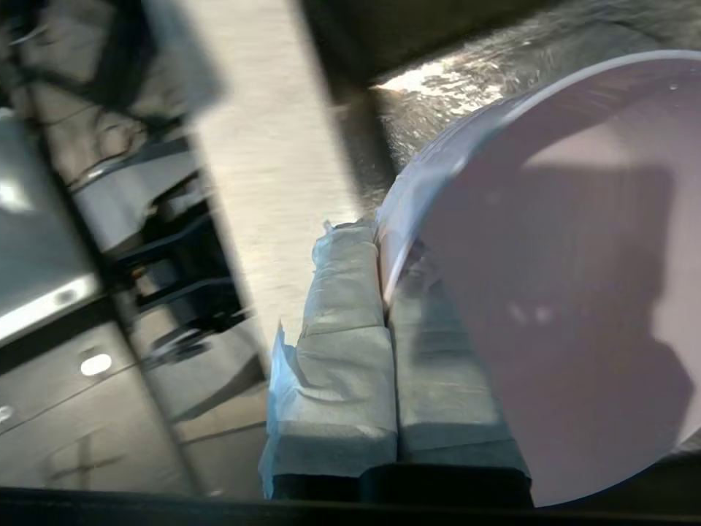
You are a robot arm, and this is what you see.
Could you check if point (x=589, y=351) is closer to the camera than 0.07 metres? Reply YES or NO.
NO.
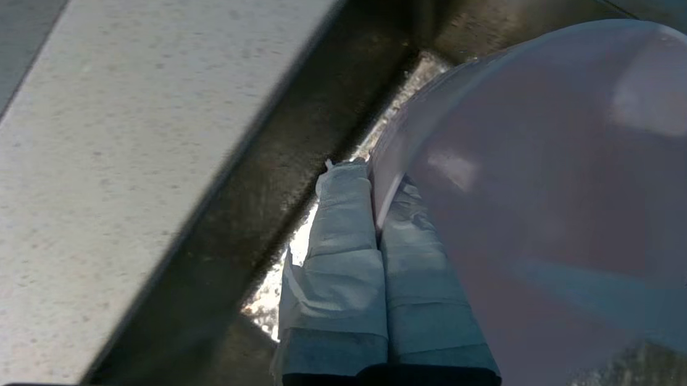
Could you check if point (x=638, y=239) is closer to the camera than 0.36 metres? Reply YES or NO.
YES.
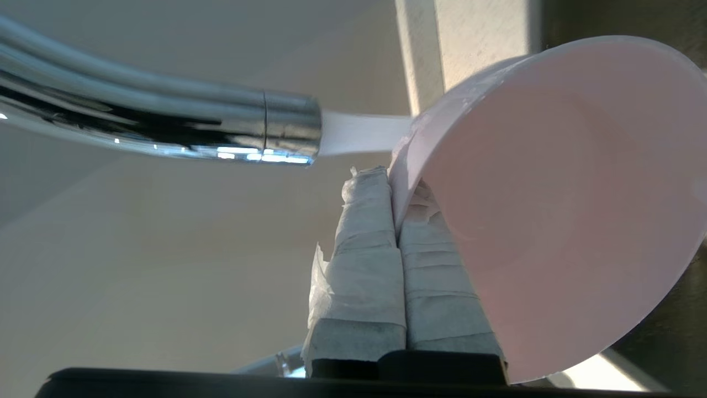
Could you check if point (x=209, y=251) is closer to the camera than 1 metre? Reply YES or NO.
YES.
